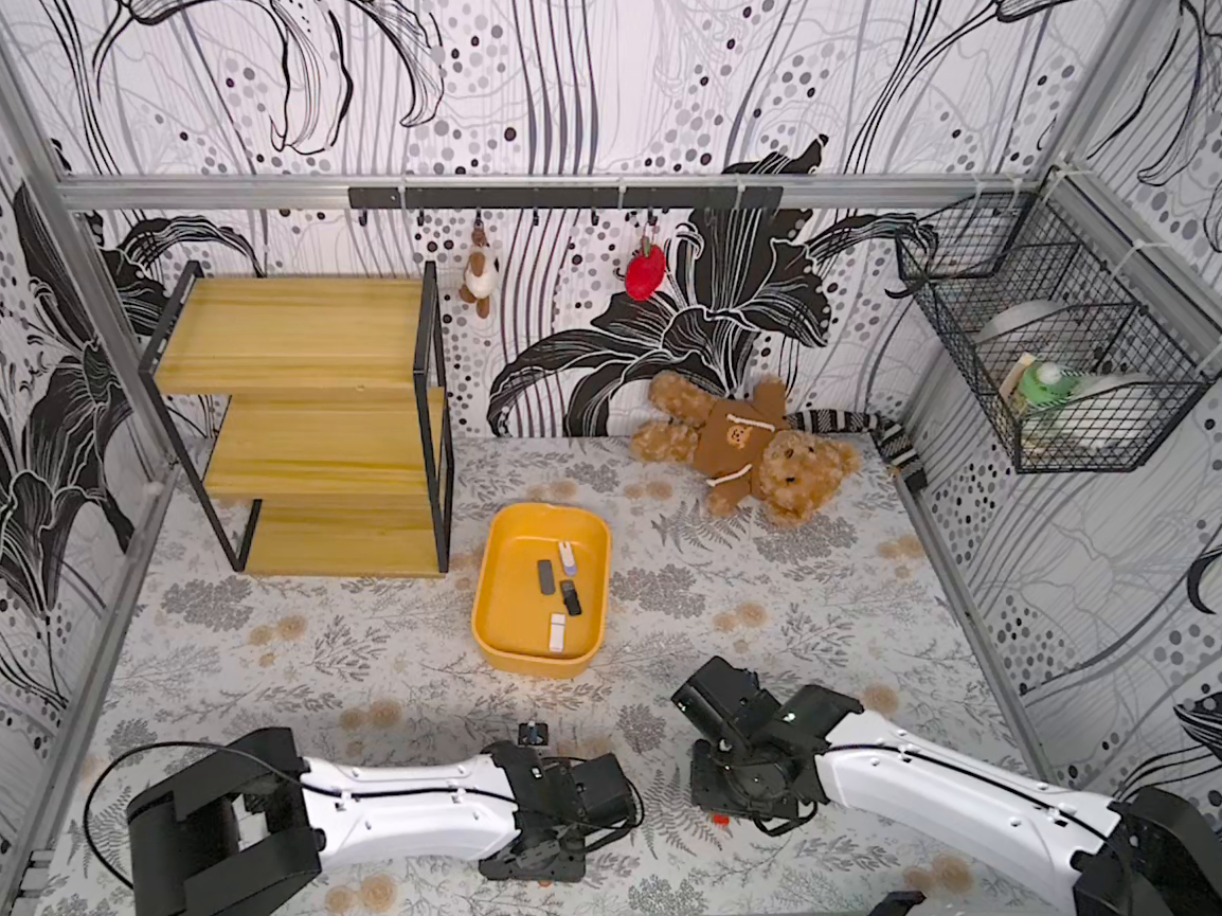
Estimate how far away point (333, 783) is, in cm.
48.5
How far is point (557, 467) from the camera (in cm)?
120.9
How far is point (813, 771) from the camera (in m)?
0.590
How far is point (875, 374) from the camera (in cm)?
118.8
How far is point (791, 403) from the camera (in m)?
1.234
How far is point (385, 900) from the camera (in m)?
0.812
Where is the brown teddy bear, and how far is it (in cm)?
(744, 447), 111.7 cm
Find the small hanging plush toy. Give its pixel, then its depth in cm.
(480, 274), 95.7 cm
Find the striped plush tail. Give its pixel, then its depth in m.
(895, 443), 1.231 m
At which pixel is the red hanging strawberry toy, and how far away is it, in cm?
(644, 272), 96.1 cm
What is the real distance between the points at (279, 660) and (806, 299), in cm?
87.1
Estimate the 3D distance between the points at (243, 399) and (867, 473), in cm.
93.8
